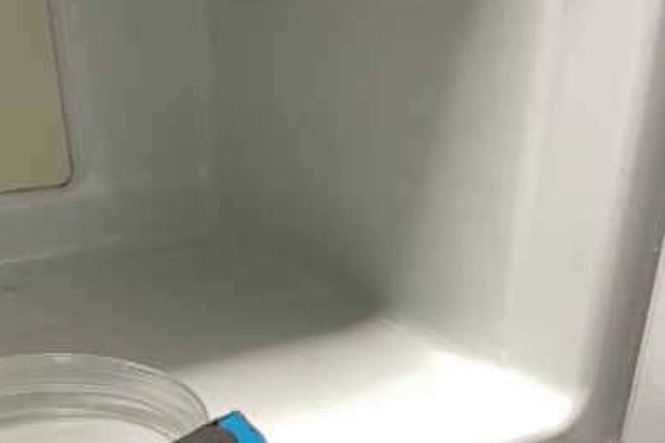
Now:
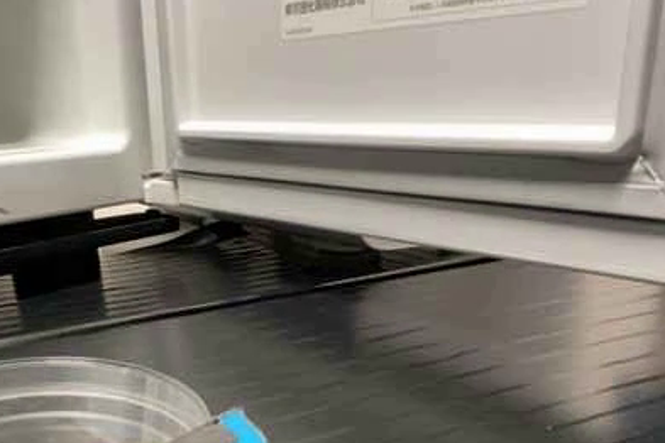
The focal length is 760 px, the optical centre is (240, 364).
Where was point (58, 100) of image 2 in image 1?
[446, 287]
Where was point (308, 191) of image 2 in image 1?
out of view
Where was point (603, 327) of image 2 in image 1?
out of view
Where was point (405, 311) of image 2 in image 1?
out of view
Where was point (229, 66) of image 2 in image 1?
out of view
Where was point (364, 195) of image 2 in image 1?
out of view
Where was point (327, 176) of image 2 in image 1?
out of view
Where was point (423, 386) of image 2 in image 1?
out of view
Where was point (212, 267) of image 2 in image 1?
out of view
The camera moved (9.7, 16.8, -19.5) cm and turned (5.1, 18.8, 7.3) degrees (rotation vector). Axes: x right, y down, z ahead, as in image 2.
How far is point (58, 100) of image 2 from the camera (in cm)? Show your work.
Match in image 1: (446, 287)
Lens distortion: small
Corrected for the turn = (446, 287) rotated by (-5.1, -18.8, -7.3) degrees = (185, 348)
Disparity in y = 348 - 100 = 248 px
Pixels from centre = 348 - 364 = -16 px
Depth = (focal length · move down - pixels from centre · move ahead) / disparity = (760 · 16.8 - (-16) · (-19.5)) / 248 = (12768 - 312) / 248 = 12456 / 248 = 50.2 cm
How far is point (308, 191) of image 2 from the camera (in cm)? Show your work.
Match in image 1: out of view, so can't triangulate
Depth by eye ≈ 36.5 cm
